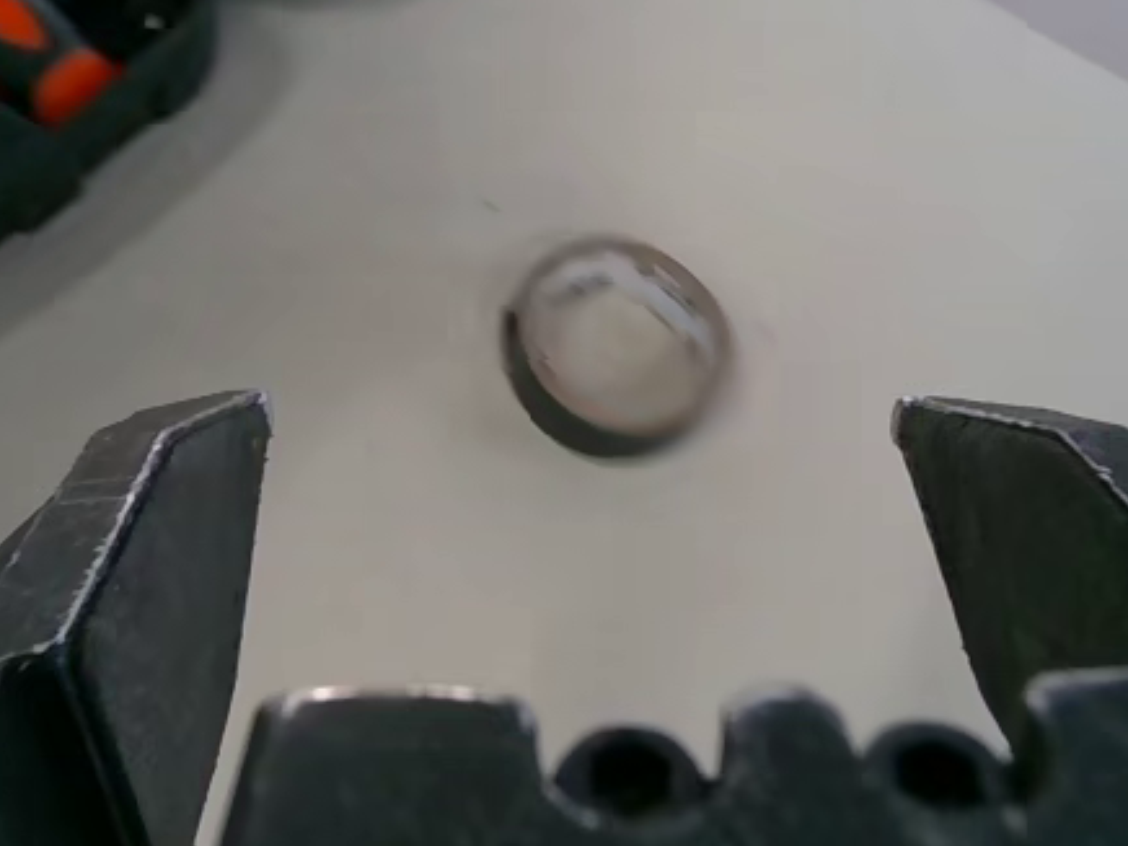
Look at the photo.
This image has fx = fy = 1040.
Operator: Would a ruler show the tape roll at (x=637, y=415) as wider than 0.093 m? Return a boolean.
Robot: False
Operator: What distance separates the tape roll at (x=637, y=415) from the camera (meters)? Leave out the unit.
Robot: 0.247
